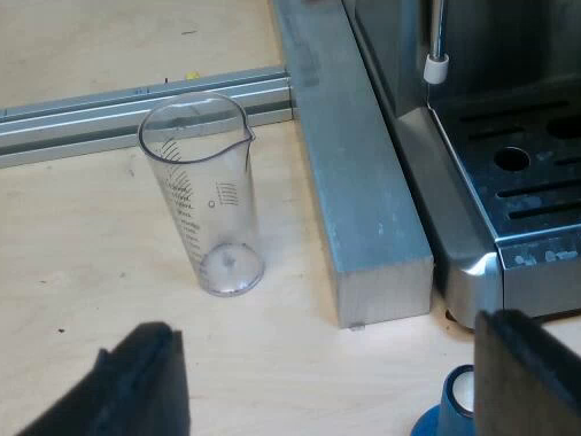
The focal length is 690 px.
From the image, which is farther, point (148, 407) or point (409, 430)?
point (409, 430)

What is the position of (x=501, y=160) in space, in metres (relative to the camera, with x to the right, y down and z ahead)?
(0.117, -0.032, 0.385)

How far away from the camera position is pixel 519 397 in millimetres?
96

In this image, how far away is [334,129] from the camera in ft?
1.380

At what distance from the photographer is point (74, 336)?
398 mm

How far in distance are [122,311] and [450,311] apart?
0.610 feet

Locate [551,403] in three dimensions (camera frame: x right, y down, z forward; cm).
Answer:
(3.3, 2.3, 8.7)

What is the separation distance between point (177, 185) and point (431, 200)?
5.37 inches

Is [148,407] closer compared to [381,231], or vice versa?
[148,407]

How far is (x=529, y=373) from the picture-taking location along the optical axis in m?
0.093

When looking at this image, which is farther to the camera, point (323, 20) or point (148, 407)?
point (323, 20)

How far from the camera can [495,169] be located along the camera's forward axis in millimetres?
376

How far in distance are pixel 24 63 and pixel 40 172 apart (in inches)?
5.59

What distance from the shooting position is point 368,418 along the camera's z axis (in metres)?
0.347

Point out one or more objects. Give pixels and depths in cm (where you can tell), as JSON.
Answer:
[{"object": "measuring glass", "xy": [209, 197]}, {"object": "espresso machine", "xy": [543, 25], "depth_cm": 39.1}, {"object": "long metal bar", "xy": [353, 163], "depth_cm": 39.9}, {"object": "wooden bench", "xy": [60, 265], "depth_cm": 43.5}, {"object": "metal rail", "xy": [106, 117], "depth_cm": 49.4}]

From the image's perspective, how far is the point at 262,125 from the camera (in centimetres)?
50.7

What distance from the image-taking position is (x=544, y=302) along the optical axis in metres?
0.354

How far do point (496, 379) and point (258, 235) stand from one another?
0.294m
